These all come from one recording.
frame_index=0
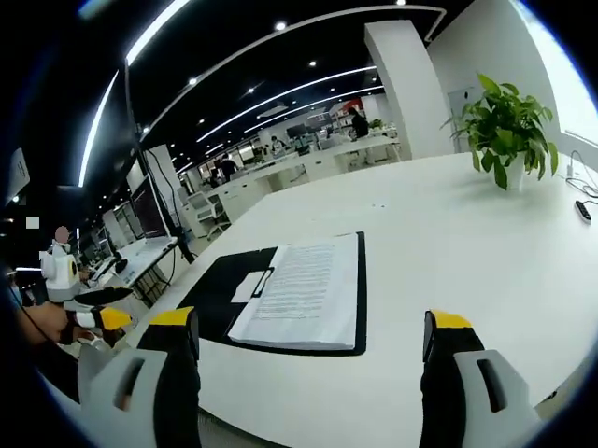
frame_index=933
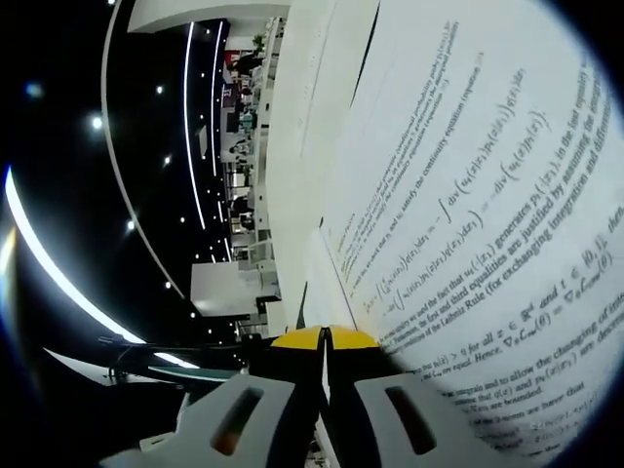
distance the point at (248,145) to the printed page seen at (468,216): 585.3 cm
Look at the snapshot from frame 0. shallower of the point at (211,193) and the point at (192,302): the point at (192,302)
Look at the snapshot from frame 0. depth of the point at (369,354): 21.0 cm
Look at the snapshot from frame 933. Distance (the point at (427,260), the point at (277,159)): 49.6 cm
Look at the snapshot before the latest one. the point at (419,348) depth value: 18.6 cm
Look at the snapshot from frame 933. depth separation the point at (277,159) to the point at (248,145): 445.8 cm
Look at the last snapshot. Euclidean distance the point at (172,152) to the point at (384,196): 483.2 cm
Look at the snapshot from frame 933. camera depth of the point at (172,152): 325.7 cm
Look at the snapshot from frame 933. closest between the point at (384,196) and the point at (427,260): the point at (427,260)
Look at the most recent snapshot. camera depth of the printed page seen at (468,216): 4.4 cm
